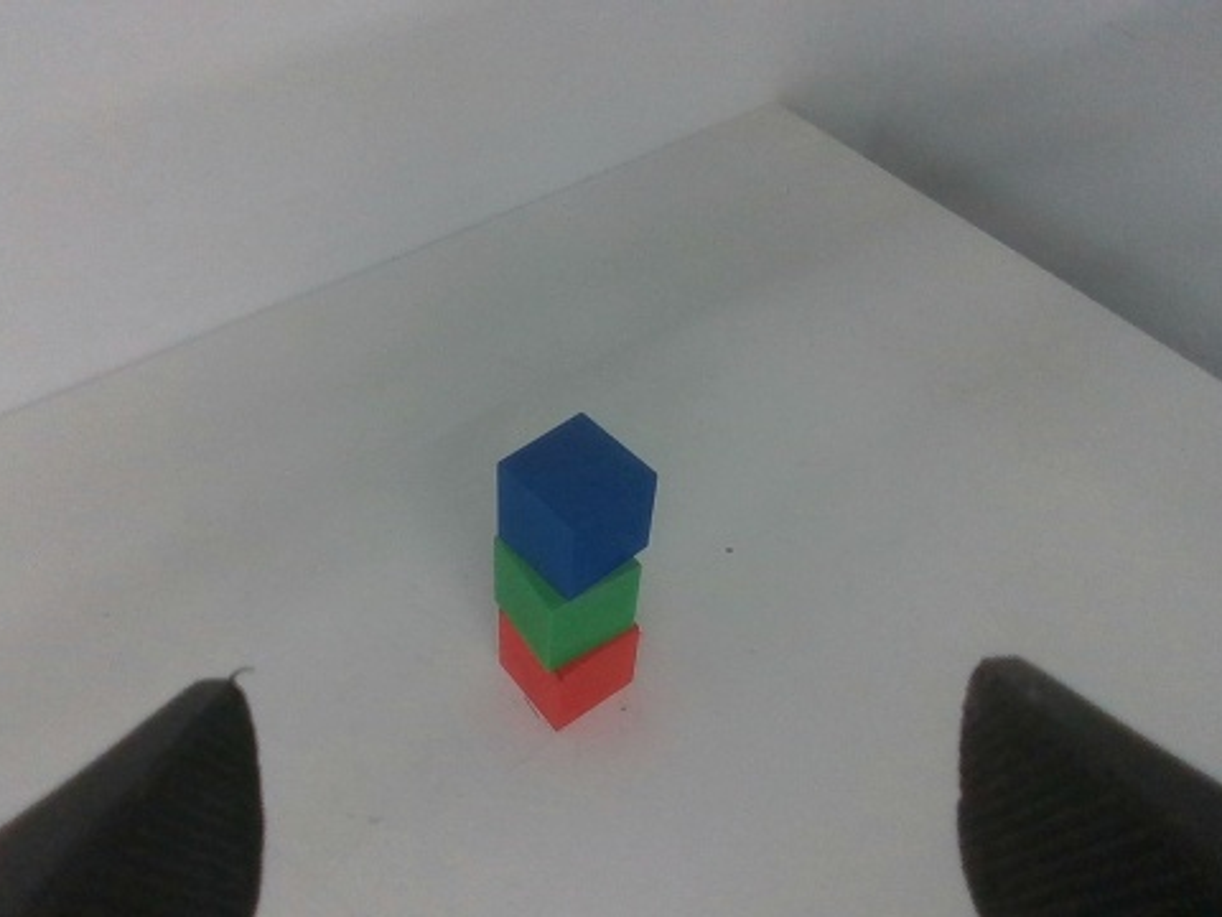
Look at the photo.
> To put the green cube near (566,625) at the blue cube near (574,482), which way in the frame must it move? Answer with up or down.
Up
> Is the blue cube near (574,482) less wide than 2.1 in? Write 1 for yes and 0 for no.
0
